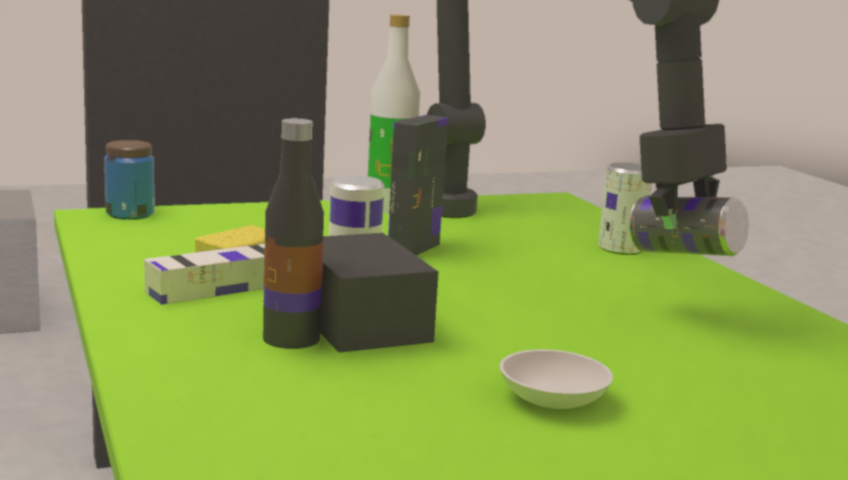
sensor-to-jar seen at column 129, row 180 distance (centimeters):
152
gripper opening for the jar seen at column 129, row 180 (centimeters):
7
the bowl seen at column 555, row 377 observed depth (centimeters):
105
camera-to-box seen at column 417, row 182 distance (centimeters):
142
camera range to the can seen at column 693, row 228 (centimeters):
119
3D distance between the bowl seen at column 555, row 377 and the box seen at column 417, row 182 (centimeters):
44
